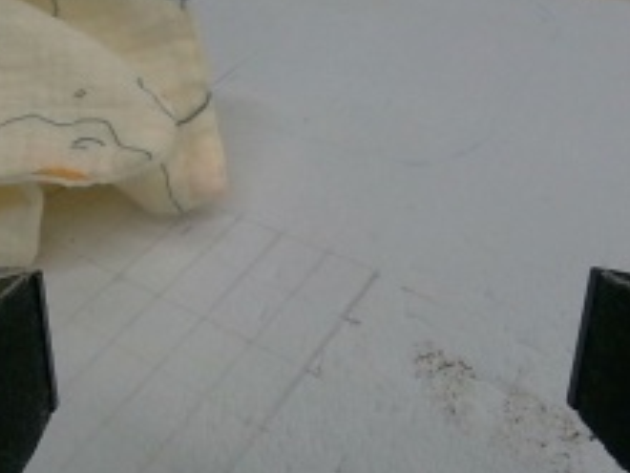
Input: Say the depth of the spot at pixel (356,445). Report lengths in centimeters.
Output: Roughly 16.7 cm
Input: What distance is the spot at pixel (279,150) from the camera at? Report lengths in centimeters.
Output: Roughly 27.3 cm
Input: What's the range from the camera to the spot at pixel (491,465)? Report lengths in centimeters.
Output: Roughly 16.3 cm
Input: Depth of the spot at pixel (35,110) from the viewer? Report lengths in centimeters.
Output: Roughly 20.4 cm
Input: distance from camera to the spot at pixel (445,371)? Report lengths in centimeters.
Output: Roughly 18.5 cm
Input: Answer this for the image: the spot at pixel (571,161) closer to the camera than the spot at pixel (167,333)? Return a boolean.
Output: False
